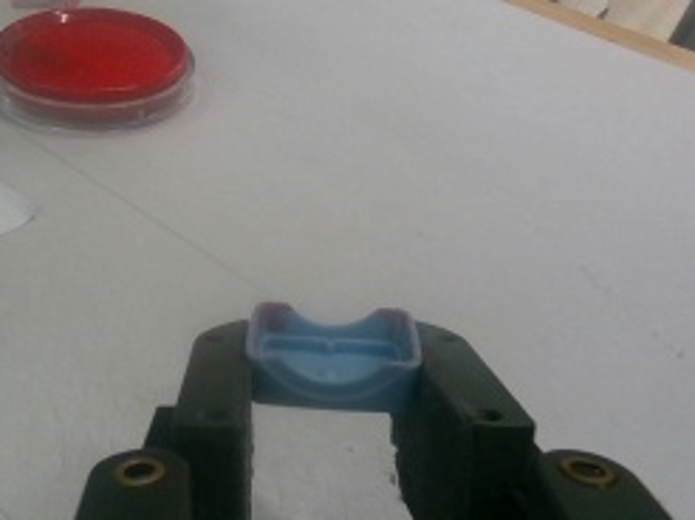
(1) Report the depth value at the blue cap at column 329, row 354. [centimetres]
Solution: approx. 8.3 cm
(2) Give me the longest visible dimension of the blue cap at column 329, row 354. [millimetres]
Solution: approx. 23 mm
